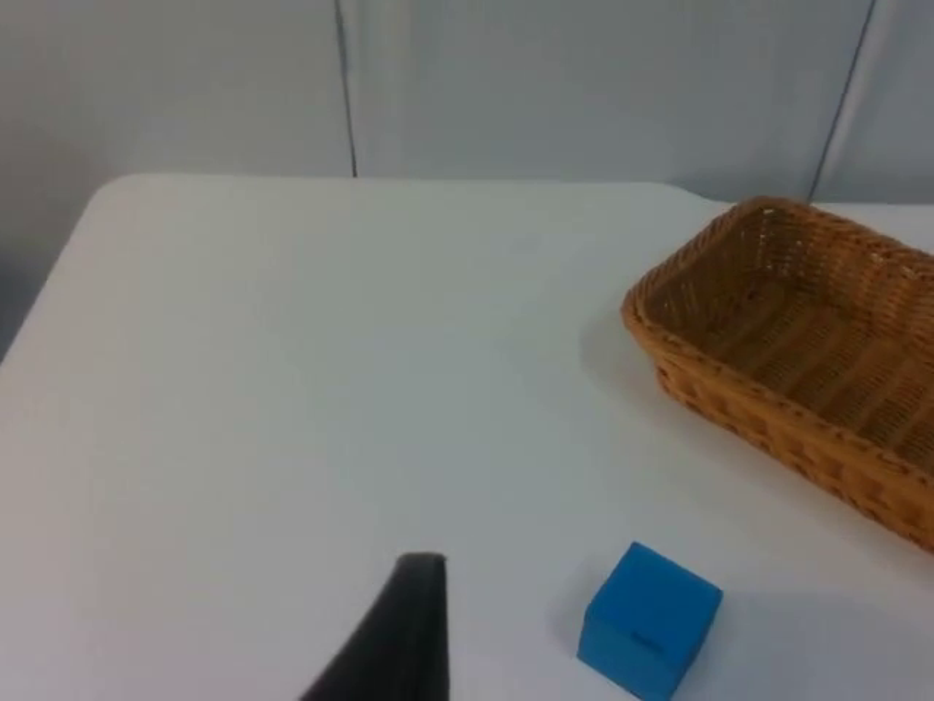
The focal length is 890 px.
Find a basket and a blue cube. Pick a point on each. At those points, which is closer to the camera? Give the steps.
Basket: at (730, 403), depth ≈ 53.9 cm
Blue cube: at (648, 618), depth ≈ 42.3 cm
Comparison: 42.3 < 53.9
Answer: blue cube
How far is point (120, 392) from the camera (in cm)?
58.5
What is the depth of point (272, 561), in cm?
49.6
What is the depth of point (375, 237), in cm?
71.0
